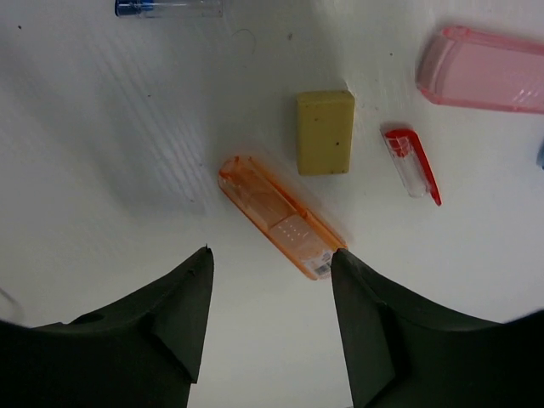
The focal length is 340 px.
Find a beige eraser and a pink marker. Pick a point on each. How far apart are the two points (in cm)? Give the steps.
Beige eraser: at (325, 112), depth ≈ 12.9 cm
Pink marker: at (471, 68), depth ≈ 12.4 cm
Difference in the image plane ≈ 5.7 cm
Depth difference = 12.9 - 12.4 = 0.5 cm
Total distance = √(difference in the image plane² + depth difference²) = √(5.7² + 0.5²) = 5.7 cm
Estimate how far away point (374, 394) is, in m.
0.087
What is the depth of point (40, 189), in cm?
15.5
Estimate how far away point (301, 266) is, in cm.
17.8
